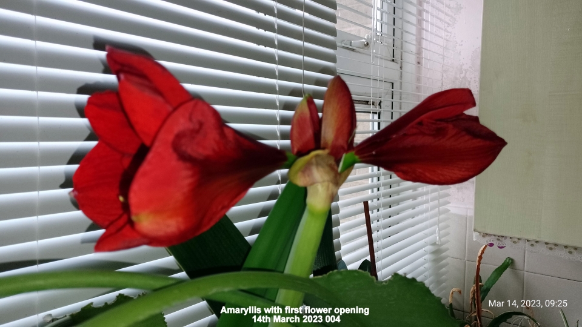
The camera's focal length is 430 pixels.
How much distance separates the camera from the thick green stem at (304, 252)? Its depth is about 33.2 cm.
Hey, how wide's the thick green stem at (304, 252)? Just about 1.9 cm.
